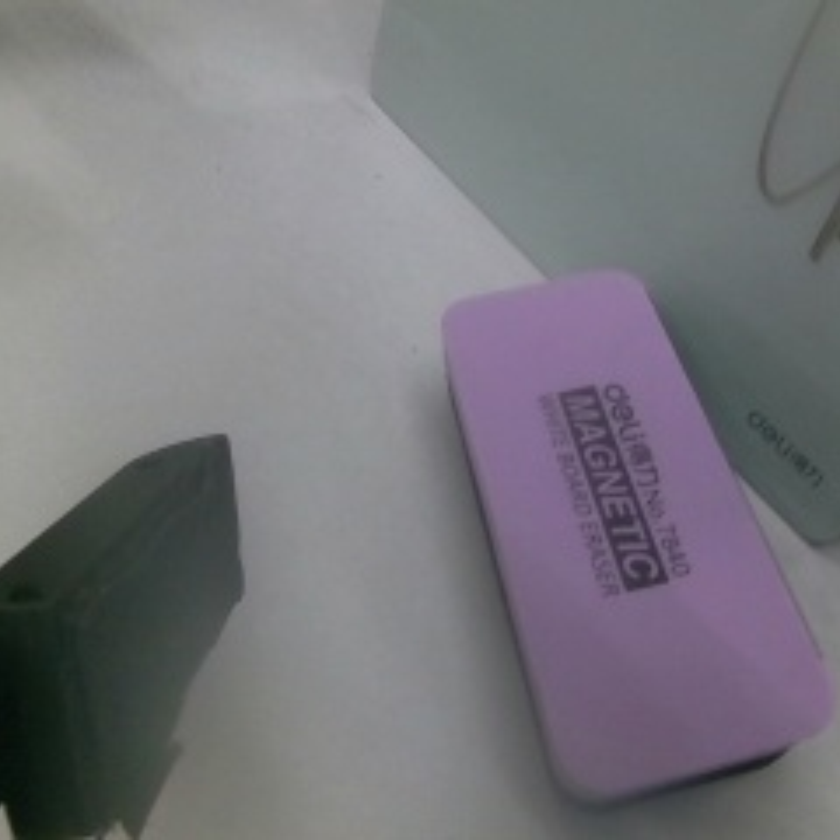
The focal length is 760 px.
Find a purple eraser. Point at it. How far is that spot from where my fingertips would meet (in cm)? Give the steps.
Where the fingertips would meet: pixel (548, 463), depth ≈ 11.2 cm
Purple eraser: pixel (677, 680), depth ≈ 13.2 cm
Forward = object depth - fingertip depth = 13.2 - 11.2 = 2.0 cm
Right of the fingertips ≈ 2.4 cm
Down from the fingertips ≈ 3.9 cm
Straight-line distance = sqrt(forward^2 + right^2 + down^2) = sqrt(2.0^2 + 2.4^2 + 3.9^2) = 5.0 cm
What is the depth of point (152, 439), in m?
0.195
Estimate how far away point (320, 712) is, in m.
0.157
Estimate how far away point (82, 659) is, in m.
0.062
